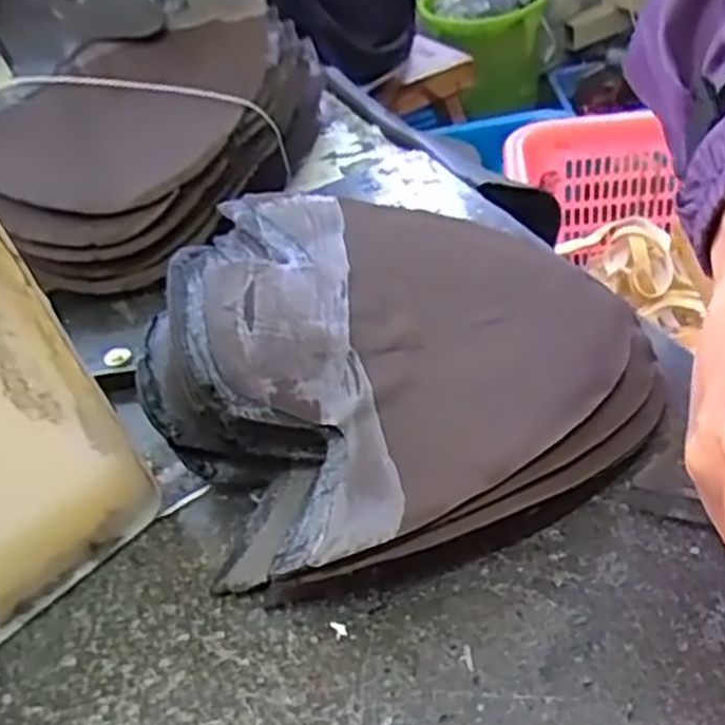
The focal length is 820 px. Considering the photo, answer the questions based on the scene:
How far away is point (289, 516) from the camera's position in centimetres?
30.9

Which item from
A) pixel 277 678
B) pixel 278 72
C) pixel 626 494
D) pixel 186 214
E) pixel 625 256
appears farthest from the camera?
pixel 625 256

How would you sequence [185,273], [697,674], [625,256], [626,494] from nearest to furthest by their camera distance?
[697,674], [626,494], [185,273], [625,256]

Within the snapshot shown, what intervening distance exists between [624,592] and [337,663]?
10.1 cm

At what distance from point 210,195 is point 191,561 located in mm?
214

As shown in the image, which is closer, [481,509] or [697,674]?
[697,674]

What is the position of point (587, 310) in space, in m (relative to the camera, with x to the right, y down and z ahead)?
(0.096, -0.020, 0.350)

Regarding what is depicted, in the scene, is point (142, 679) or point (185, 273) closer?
point (142, 679)

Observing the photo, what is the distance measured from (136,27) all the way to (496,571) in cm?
38.4

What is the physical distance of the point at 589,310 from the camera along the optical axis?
35.0 centimetres

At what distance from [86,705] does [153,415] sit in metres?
0.108

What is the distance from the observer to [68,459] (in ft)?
1.006

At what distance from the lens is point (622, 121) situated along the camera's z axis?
2.692 feet

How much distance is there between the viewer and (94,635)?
29.4cm

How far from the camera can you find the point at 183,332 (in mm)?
313

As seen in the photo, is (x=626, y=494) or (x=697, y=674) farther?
(x=626, y=494)

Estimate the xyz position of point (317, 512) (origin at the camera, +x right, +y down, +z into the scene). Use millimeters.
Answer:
(-15, 53, 287)

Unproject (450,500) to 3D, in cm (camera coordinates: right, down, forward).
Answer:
(3.0, 4.8, 27.7)

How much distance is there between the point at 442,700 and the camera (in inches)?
9.68

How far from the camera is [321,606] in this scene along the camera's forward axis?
0.284m

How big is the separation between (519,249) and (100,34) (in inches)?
10.97

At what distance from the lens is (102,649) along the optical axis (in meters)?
0.288

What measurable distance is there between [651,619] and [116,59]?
0.423 m
